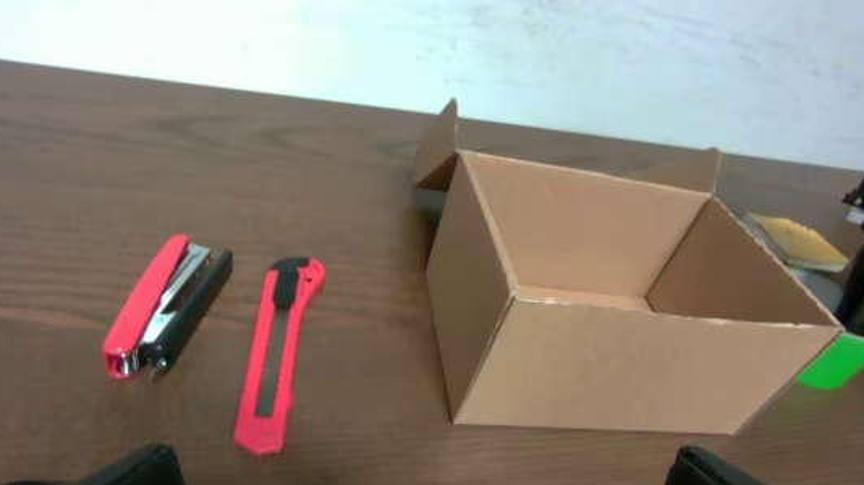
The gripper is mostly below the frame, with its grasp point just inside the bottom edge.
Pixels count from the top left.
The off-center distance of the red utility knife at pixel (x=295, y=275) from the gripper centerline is 3.2 in to the left.
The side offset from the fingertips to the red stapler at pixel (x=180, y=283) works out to 5.4 in to the left.
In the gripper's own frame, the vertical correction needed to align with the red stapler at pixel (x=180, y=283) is 2.2 in down.
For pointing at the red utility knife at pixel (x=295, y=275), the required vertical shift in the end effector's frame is down.
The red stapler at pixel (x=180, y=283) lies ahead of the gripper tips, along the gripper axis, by 7.8 in.
